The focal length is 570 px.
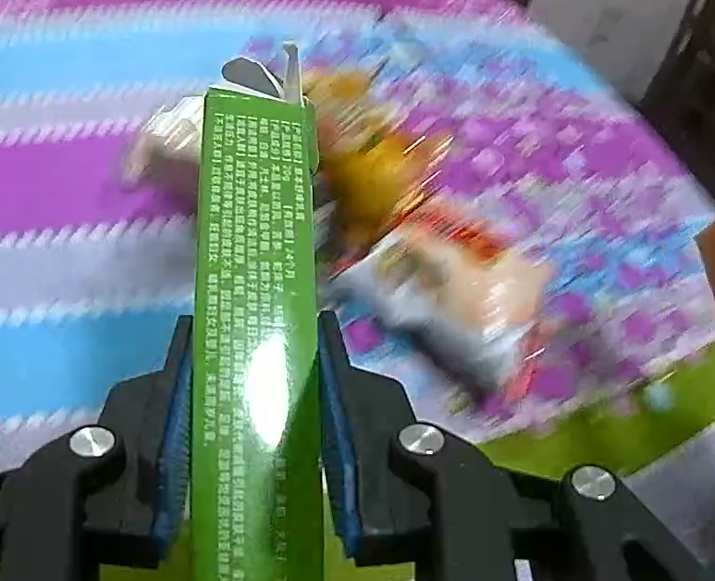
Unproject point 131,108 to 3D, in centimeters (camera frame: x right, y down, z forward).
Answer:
(-13.3, -10.7, 30.5)

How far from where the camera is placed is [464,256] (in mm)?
240

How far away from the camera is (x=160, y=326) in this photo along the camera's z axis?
0.745ft

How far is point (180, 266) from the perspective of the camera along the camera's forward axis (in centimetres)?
24.8

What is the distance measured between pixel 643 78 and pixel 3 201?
69.93 inches

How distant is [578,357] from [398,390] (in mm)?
206

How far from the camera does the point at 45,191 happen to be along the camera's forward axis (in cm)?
25.1

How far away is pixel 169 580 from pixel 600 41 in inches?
61.08

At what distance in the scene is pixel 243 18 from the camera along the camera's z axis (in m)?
0.41

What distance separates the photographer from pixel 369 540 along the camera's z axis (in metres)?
0.07

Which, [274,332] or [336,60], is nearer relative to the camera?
[274,332]

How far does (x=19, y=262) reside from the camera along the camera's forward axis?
223 millimetres

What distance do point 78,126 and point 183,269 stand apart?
0.396 ft

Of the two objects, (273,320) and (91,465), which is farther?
(273,320)

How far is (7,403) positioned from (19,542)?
15.9cm

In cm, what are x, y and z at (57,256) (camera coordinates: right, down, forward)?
(-13.5, -1.2, 23.1)

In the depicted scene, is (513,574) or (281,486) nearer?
(513,574)

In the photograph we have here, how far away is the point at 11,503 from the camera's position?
62mm

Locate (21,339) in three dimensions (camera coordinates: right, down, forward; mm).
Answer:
(-135, 25, 202)

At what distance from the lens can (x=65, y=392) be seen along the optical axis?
0.645 ft

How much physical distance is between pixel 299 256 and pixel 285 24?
14.21 inches

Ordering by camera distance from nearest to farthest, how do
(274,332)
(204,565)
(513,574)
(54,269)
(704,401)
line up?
1. (513,574)
2. (204,565)
3. (274,332)
4. (54,269)
5. (704,401)

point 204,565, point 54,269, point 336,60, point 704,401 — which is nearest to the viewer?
point 204,565
